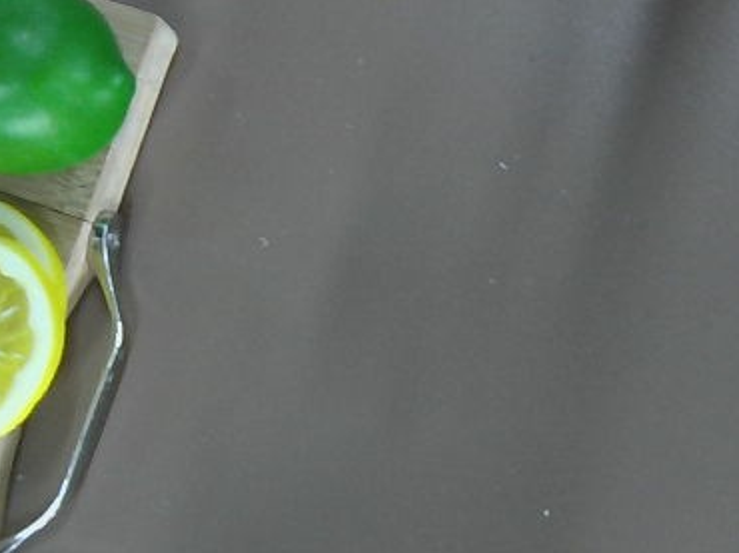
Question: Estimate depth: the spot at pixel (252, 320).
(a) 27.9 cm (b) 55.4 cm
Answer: (a) 27.9 cm

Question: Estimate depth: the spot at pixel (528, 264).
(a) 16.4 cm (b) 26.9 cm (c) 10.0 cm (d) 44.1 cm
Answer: (b) 26.9 cm

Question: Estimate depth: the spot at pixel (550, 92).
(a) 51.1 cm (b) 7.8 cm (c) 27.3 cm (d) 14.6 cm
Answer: (c) 27.3 cm

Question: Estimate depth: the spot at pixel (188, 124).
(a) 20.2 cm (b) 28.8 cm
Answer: (b) 28.8 cm

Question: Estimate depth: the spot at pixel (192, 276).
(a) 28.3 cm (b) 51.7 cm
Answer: (a) 28.3 cm

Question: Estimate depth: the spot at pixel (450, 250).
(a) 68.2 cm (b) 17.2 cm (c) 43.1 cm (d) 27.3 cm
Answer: (d) 27.3 cm

